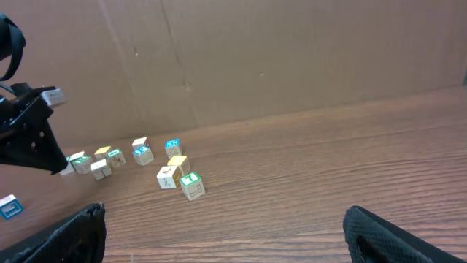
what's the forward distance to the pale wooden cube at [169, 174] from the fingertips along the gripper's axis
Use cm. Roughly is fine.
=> 27cm
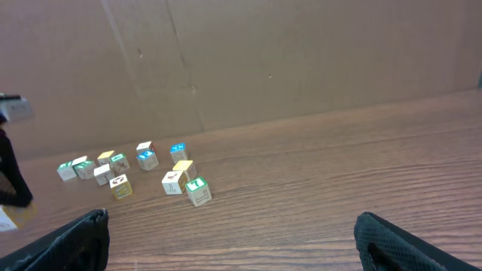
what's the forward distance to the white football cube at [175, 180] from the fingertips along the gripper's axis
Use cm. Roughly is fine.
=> 27cm
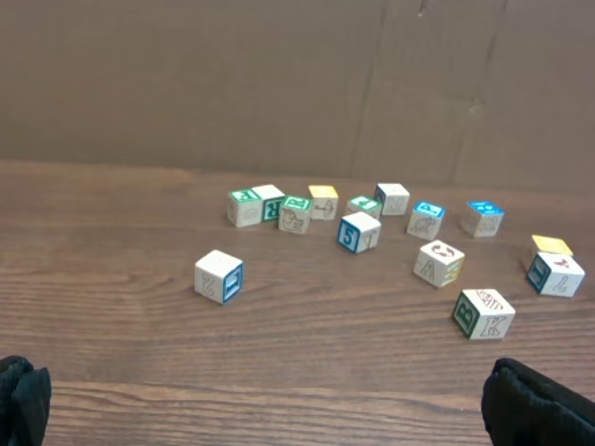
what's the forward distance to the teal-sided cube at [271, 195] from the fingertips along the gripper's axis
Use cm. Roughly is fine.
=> 38cm
